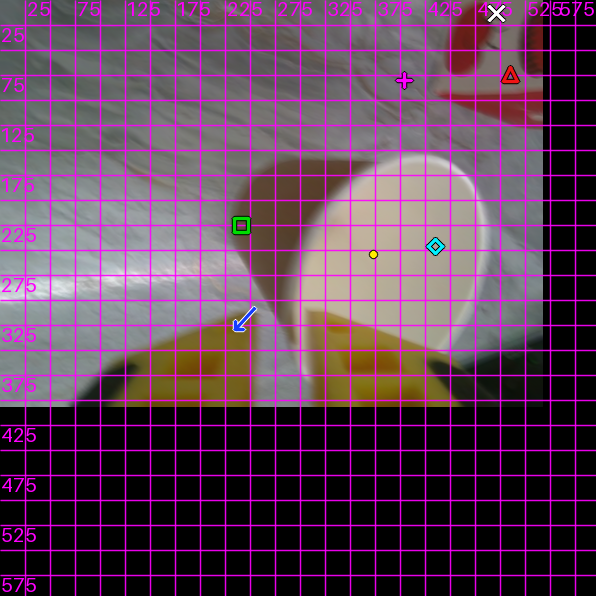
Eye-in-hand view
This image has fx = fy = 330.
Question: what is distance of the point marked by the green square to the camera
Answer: 15.4 cm

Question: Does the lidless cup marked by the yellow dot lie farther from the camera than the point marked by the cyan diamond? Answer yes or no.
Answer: yes

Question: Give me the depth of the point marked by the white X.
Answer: 18.5 cm

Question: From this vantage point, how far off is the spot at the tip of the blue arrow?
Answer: 7.9 cm

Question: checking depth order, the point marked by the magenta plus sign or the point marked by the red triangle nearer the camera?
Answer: the point marked by the red triangle

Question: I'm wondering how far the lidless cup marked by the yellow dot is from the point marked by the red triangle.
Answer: 12.3 cm

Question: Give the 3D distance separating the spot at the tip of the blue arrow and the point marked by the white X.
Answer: 21.9 cm

